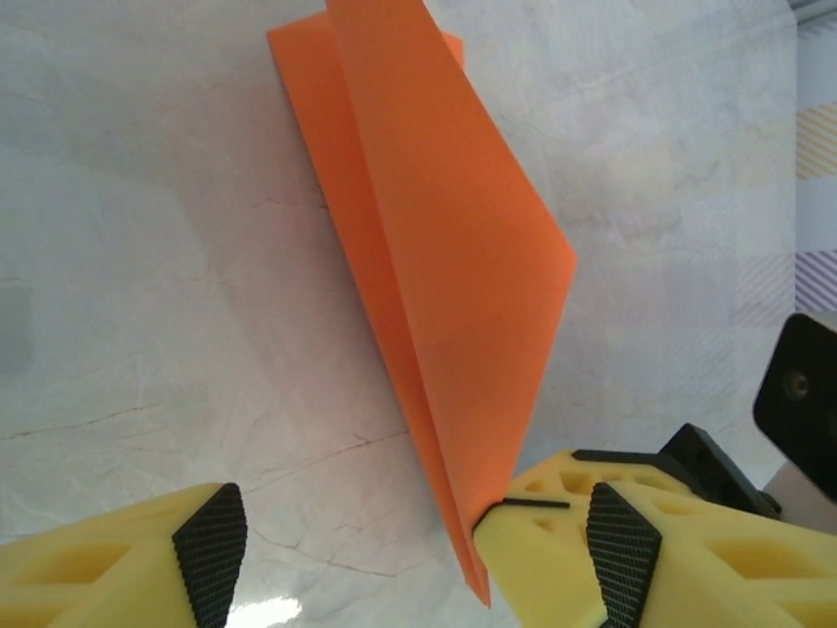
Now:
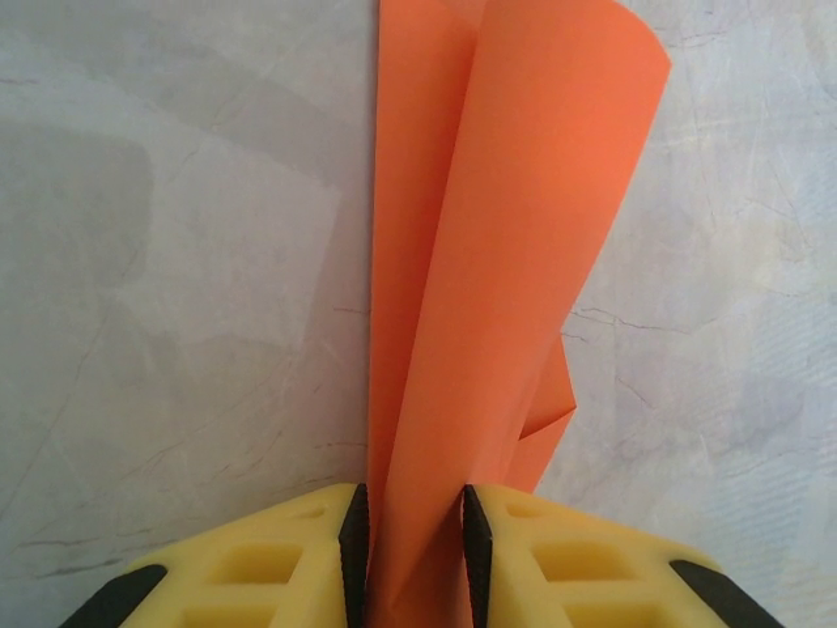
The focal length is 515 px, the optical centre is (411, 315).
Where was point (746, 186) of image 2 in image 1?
[596, 58]
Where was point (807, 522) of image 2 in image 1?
[712, 308]
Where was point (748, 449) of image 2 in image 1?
[649, 237]
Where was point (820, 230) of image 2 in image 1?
[656, 92]
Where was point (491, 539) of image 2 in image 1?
on the gripper
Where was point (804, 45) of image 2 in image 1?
out of view
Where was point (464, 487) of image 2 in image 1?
on the gripper
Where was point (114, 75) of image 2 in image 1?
out of view
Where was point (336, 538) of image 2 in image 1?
on the gripper
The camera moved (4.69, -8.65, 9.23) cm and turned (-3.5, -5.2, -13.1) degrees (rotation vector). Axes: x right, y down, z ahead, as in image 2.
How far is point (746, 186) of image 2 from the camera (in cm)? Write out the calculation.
Same point in image 1: (596, 58)
Lens distortion: small
Without the rotation = (596, 58) rotated by (3.5, 5.2, 13.1) degrees = (720, 64)
Shift in y = 64 - 186 = -122 px
Pixels from centre = 64 - 315 = -251 px
Depth = (focal length * move down - pixels from centre * move ahead) / shift = (515 * (-8.65) - (-251) * 9.23) / (-122) = (-4454.75 - (-2316.73)) / (-122) = -2138.02 / (-122) = 17.5 cm
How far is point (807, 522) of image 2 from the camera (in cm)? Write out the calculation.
Same point in image 1: (712, 308)
Lens distortion: small
Without the rotation = (712, 308) rotated by (3.5, 5.2, 13.1) degrees = (774, 353)
Shift in y = 353 - 522 = -169 px
Pixels from centre = 353 - 315 = 38 px
Depth = (focal length * move down - pixels from centre * move ahead) / shift = (515 * (-8.65) - 38 * 9.23) / (-169) = (-4454.75 - 350.74) / (-169) = -4805.49 / (-169) = 28.4 cm
